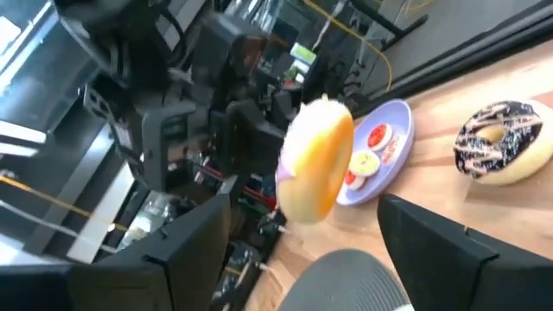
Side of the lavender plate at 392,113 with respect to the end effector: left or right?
right

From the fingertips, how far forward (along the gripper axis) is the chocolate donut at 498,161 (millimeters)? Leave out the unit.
122

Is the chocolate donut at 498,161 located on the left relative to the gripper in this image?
no

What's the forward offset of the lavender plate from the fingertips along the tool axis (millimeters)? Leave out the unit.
378

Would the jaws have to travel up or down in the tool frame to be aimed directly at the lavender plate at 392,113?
down

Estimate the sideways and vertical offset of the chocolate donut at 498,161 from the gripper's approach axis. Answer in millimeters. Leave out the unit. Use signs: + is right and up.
[170, -30]

